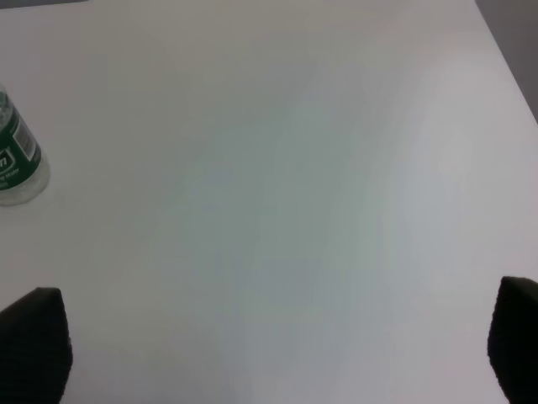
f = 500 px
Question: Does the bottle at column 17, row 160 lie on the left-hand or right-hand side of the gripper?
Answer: left

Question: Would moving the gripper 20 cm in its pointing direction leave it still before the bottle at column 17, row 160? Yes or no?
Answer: yes

